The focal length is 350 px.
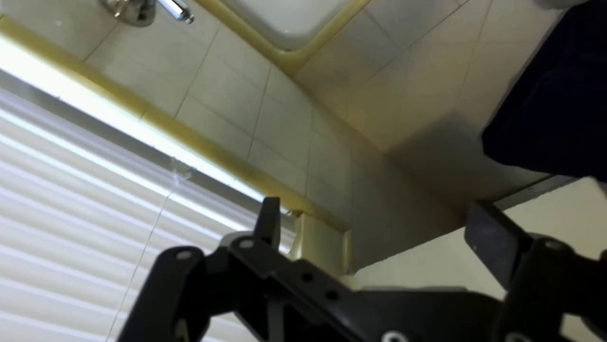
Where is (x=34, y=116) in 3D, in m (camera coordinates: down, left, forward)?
(-0.053, 0.255, 0.327)

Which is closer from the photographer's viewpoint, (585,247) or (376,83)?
(585,247)

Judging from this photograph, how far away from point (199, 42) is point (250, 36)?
0.116 m

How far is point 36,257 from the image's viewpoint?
0.946 feet

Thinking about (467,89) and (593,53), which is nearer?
(593,53)

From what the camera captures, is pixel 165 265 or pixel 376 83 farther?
pixel 376 83

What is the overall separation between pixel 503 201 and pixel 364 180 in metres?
0.424

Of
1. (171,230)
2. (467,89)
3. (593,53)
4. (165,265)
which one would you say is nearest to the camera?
(165,265)

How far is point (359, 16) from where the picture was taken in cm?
57.3

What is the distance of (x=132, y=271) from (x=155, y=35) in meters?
0.316

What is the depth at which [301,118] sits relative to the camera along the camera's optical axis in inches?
24.67

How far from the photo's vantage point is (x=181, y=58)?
0.486 meters

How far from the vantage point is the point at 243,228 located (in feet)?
1.463

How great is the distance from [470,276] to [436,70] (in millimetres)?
402

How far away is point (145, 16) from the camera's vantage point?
463mm

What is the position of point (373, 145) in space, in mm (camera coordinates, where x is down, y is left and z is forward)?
(-62, -151, 778)

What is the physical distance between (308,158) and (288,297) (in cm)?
50.3

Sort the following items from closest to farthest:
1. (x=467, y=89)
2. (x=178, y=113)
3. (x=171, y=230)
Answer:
(x=171, y=230) < (x=178, y=113) < (x=467, y=89)

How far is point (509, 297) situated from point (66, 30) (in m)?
0.471

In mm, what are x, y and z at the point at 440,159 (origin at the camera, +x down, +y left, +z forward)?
(-31, -306, 796)

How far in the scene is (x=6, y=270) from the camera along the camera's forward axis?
0.898ft

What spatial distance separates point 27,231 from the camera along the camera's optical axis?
0.956ft

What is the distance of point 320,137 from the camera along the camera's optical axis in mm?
644
